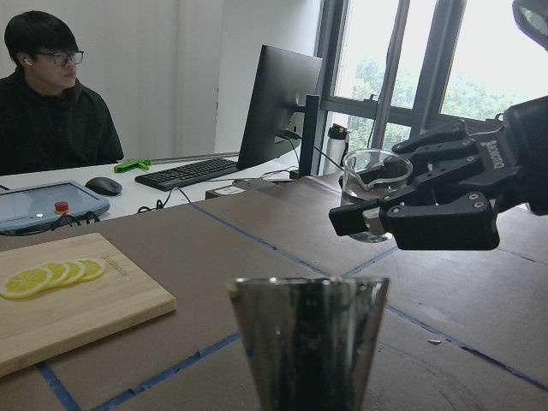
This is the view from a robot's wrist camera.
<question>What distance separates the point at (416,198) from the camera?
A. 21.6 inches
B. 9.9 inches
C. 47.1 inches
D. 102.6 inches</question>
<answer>B</answer>
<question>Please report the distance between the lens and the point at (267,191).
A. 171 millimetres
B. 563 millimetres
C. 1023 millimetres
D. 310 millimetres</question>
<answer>C</answer>
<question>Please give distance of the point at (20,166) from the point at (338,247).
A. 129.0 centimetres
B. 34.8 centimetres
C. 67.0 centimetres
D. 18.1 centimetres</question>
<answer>A</answer>
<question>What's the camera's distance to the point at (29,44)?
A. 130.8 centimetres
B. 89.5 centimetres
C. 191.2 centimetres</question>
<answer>A</answer>
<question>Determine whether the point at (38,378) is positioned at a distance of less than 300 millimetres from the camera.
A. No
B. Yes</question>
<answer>A</answer>
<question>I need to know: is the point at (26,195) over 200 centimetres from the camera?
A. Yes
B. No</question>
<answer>B</answer>
